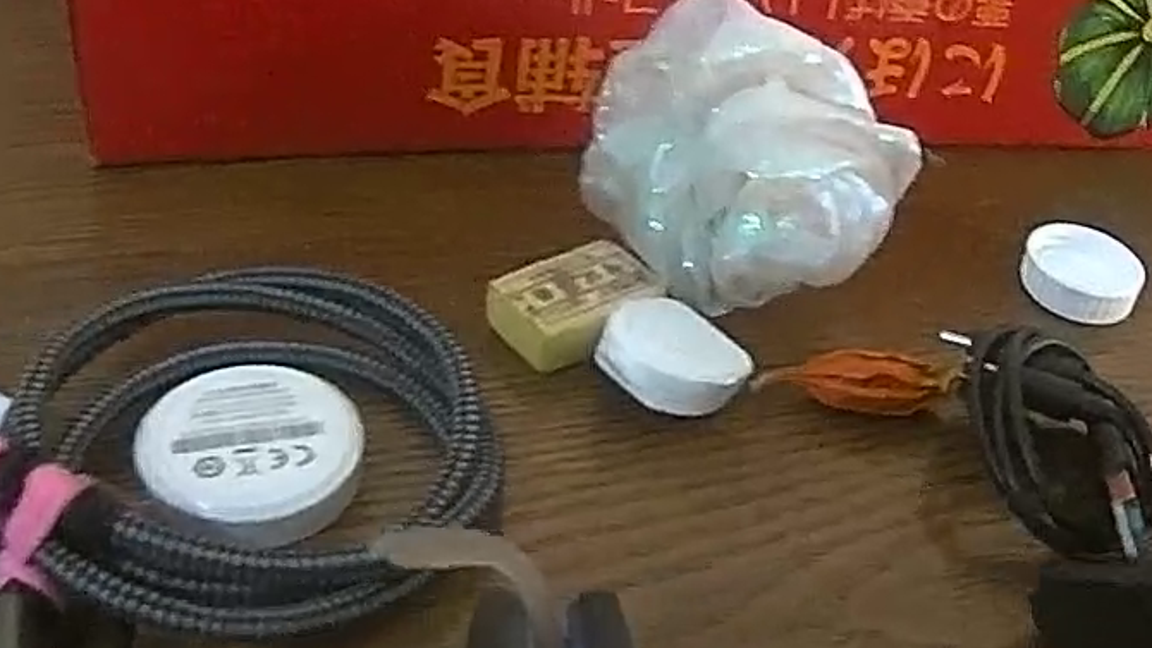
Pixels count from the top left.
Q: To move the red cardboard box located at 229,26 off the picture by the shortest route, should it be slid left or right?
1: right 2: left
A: 2
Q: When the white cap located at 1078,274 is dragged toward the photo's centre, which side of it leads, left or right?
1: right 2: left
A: 2
